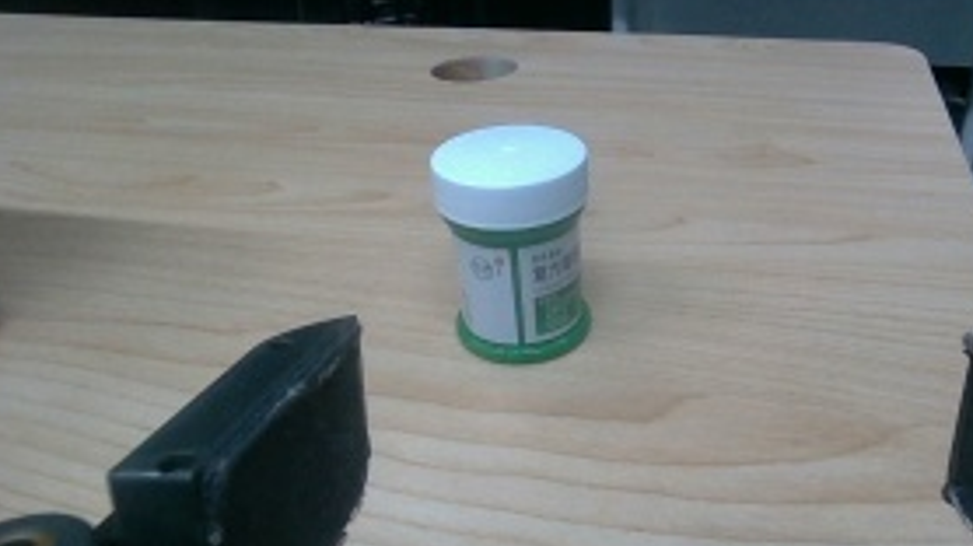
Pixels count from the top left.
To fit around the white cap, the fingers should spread 3.7 centimeters.
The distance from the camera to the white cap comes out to 18.8 centimeters.
